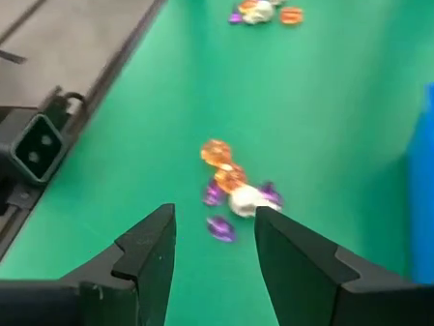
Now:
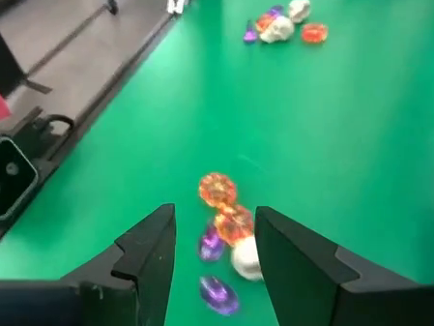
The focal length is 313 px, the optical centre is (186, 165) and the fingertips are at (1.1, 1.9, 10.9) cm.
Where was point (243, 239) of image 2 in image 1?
[238, 188]
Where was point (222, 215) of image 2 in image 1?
[221, 171]
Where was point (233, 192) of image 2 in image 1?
[228, 153]
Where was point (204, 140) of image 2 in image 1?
[202, 112]
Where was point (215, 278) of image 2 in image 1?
[218, 216]
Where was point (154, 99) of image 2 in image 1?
[153, 76]
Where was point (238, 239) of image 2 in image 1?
[234, 189]
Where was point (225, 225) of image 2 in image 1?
[224, 179]
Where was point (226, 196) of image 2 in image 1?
[223, 157]
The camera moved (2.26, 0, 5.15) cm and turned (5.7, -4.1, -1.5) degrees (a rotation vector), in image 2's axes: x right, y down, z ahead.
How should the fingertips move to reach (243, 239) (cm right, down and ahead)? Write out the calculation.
Same point in image 1: (238, 188)
Lens distortion: small
Corrected for the turn = (238, 188) rotated by (-5.7, 4.1, 1.5) degrees = (261, 222)
Shift in x = 261 - 243 = 18 px
Pixels from centre = 261 - 186 = 75 px
Depth = (focal length * move right - pixels from centre * move ahead) / shift = (313 * 2.26 - 75 * 5.15) / 18 = (707.38 - 386.25) / 18 = 321.13 / 18 = 17.8 cm
Right of the camera = (x - centre x) * depth / focal length = (243 - 186) * 17.8 / 313 = 3.2 cm
Down from the camera = (y - centre y) * depth / focal length = (239 - 165) * 17.8 / 313 = 4.2 cm
From the fingertips = (right, down, depth) - fingertips = (3.2, 4.2, 17.8) - (1.1, 1.9, 10.9) = (2.1, 2.3, 6.9) cm
Between the fingers? no
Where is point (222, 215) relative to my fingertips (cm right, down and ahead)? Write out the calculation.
Same point in image 1: (221, 171)
Lens distortion: small
Corrected for the turn = (221, 171) rotated by (-5.7, 4.1, 1.5) degrees = (244, 204)
Shift in x = 244 - 222 = 22 px
Pixels from centre = 244 - 186 = 58 px
Depth = (focal length * move right - pixels from centre * move ahead) / shift = (313 * 2.26 - 58 * 5.15) / 22 = (707.38 - 298.7) / 22 = 408.68 / 22 = 18.6 cm
Right of the camera = (x - centre x) * depth / focal length = (222 - 186) * 18.6 / 313 = 2.1 cm
Down from the camera = (y - centre y) * depth / focal length = (215 - 165) * 18.6 / 313 = 3.0 cm
From the fingertips = (right, down, depth) - fingertips = (2.1, 3.0, 18.6) - (1.1, 1.9, 10.9) = (1.0, 1.1, 7.7) cm
Between the fingers? no
